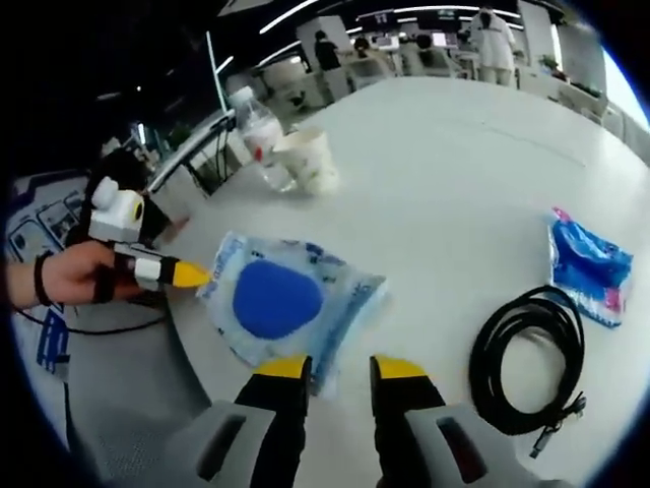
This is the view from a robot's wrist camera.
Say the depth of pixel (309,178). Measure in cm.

About 26.1 centimetres

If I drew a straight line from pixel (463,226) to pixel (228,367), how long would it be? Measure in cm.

About 27.3 centimetres

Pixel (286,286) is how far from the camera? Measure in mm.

About 200 millimetres

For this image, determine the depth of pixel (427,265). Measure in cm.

About 17.5 centimetres

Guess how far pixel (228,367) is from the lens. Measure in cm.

About 17.4 centimetres

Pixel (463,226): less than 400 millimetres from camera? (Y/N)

Y

